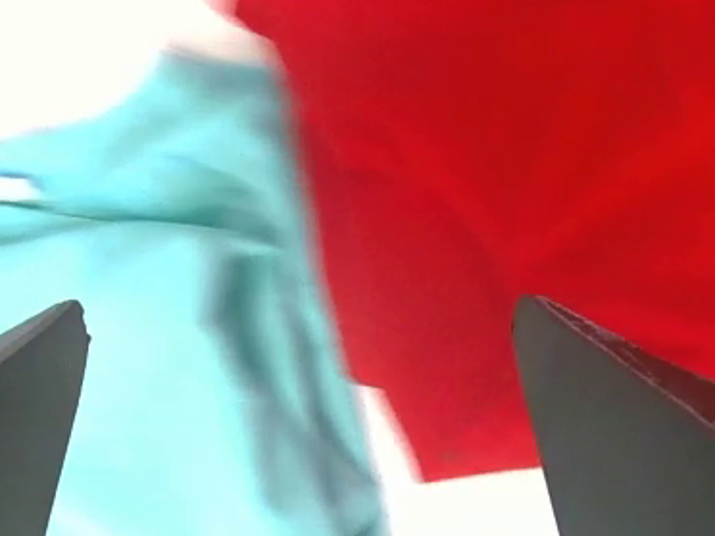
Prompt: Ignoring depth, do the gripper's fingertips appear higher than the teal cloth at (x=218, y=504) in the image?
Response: yes

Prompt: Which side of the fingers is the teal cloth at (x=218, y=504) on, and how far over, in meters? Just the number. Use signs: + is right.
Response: -0.032

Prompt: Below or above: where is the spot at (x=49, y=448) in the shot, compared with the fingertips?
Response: below

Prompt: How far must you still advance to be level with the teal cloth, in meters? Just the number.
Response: 0.021

